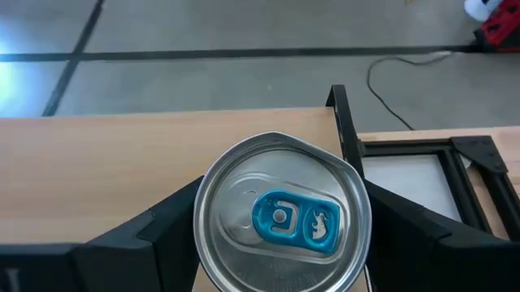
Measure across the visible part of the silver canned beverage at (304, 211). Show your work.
Physical size: about 5.5 cm
Opposite edges: (194, 211), (370, 212)
Size in pixels = sqrt((370 - 194)^2 + (212 - 211)^2) = 176 px
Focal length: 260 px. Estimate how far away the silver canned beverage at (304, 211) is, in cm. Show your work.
Depth = focal length * physical size / size in pixels = 260 * 5.5 / 176 = 8.1 cm
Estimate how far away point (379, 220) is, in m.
0.080
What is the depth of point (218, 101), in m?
1.438
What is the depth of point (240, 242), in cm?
8.2
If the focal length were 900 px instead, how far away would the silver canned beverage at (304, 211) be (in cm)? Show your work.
Depth = focal length * physical size / size in pixels = 900 * 5.5 / 176 = 28.1 cm
